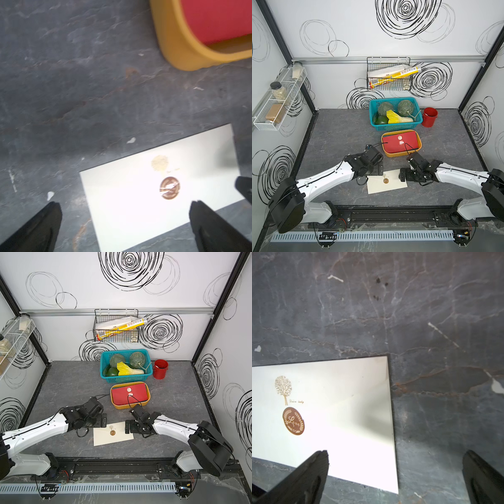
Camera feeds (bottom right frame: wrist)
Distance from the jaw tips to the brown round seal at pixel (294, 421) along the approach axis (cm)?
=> 5.3 centimeters along the approach axis.
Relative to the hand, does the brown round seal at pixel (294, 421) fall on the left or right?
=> Easy: left.
